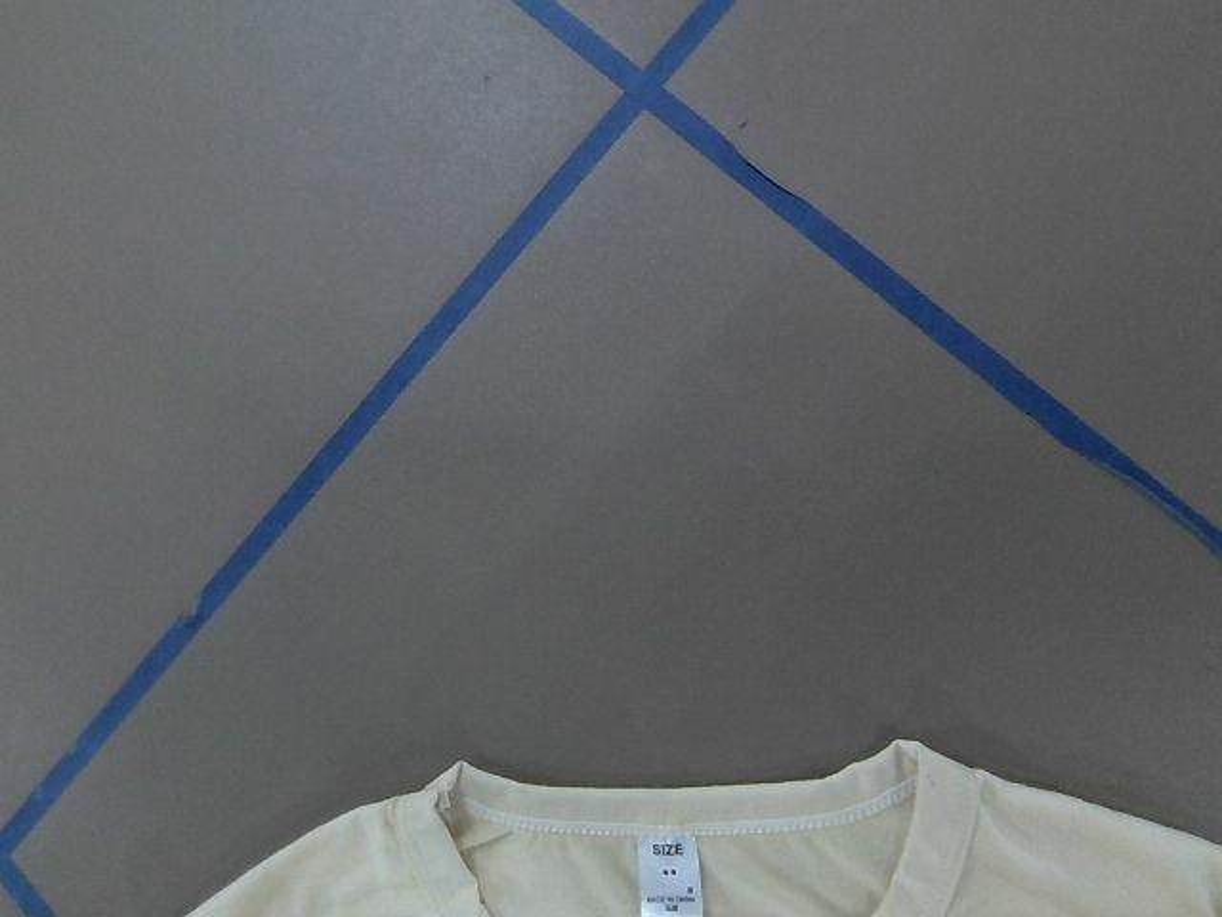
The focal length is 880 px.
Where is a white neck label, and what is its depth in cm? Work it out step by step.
Location: (669, 858)
Opposite edges: (640, 875), (699, 875)
Size in pixels = 699 - 640 = 59 px
Actual size: about 2.0 cm
Distance from the camera = focal length * actual size / size in pixels = 880 * 2.0 / 59 = 29.8 cm
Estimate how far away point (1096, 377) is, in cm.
28.4
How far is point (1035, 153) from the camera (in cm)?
29.4
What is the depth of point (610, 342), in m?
0.318
